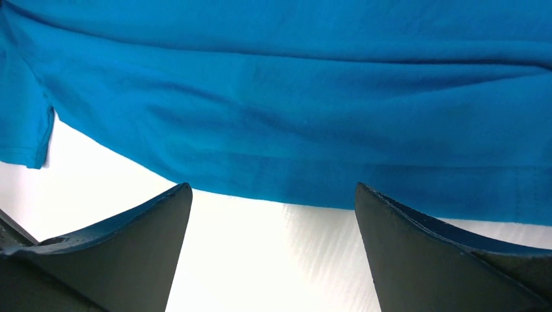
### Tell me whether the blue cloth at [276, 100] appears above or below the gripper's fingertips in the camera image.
Above.

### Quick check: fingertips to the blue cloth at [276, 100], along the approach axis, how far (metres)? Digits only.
0.057

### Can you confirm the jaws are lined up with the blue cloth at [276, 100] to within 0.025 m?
Yes.

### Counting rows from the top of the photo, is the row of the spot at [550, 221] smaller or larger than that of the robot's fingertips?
Larger.

